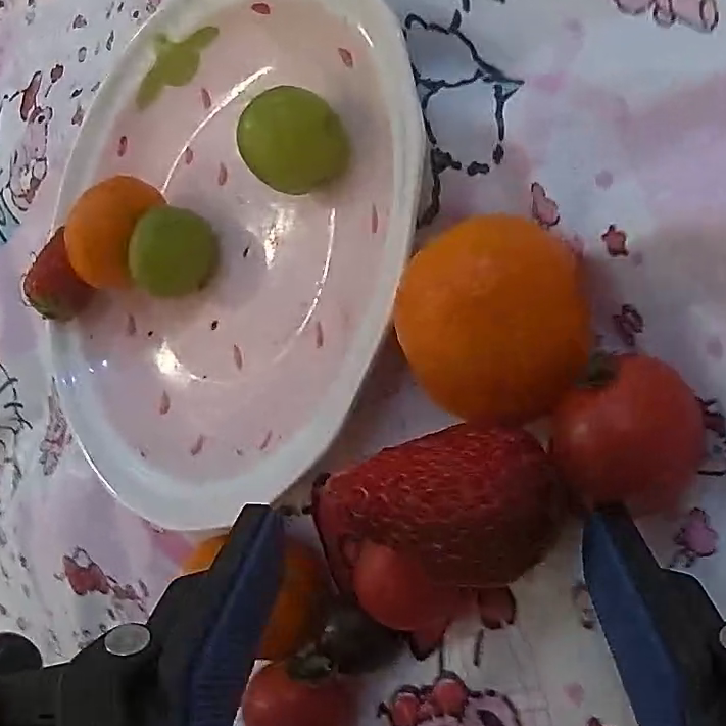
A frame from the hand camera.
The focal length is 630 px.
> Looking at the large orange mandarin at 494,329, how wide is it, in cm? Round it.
4 centimeters
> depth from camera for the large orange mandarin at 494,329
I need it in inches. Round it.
5 inches
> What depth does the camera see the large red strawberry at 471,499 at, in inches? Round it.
4 inches
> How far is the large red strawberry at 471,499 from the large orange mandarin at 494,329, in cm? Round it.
3 centimeters
